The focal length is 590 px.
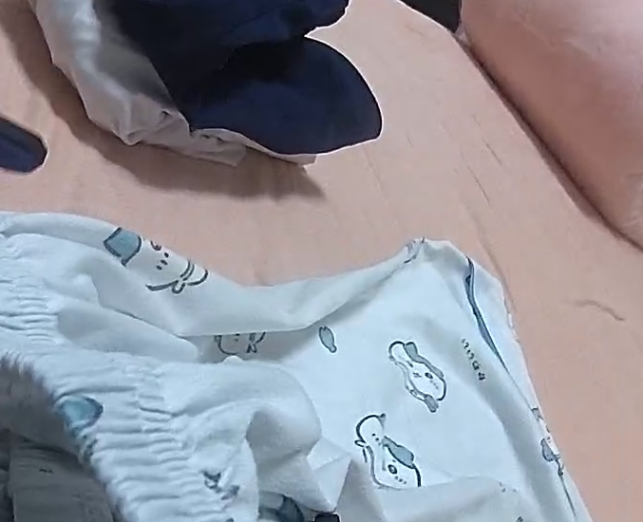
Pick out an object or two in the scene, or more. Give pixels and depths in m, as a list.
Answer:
- rolled pink blanket [633, 100]: 0.740 m
- white garment [89, 36]: 0.258 m

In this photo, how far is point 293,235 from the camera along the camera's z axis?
30.5cm

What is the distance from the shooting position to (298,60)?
1.007 ft

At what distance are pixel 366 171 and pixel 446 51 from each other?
58.4 centimetres

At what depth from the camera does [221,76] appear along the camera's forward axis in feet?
0.914

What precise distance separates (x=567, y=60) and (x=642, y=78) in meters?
0.130

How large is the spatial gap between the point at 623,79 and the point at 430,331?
706mm

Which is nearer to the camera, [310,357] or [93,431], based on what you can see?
[93,431]

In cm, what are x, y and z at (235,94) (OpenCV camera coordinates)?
(-4.2, -8.5, 28.2)

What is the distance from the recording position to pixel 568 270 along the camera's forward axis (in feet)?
1.839

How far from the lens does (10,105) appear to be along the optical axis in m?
0.238

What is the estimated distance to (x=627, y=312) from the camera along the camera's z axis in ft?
2.008

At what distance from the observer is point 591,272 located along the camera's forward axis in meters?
0.609

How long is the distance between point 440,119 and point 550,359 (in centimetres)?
30.2

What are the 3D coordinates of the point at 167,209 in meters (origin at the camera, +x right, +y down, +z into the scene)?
(-0.070, -0.025, 0.262)

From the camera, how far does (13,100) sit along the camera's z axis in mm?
242

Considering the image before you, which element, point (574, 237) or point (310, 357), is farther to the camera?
point (574, 237)

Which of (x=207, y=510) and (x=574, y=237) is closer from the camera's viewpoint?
(x=207, y=510)
